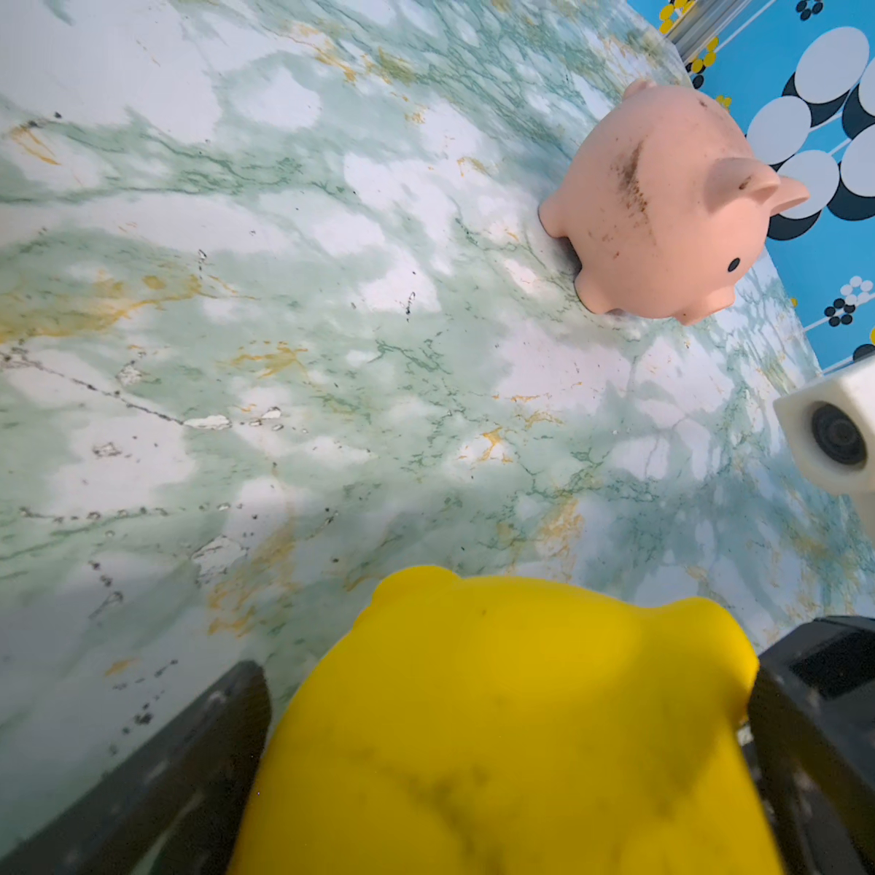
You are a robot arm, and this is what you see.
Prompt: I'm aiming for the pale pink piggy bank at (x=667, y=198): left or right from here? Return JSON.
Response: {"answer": "right"}

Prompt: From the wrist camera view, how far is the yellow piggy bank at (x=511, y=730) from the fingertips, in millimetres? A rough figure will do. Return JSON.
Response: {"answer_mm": 22}

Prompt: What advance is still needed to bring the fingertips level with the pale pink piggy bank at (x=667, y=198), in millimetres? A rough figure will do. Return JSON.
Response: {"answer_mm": 192}

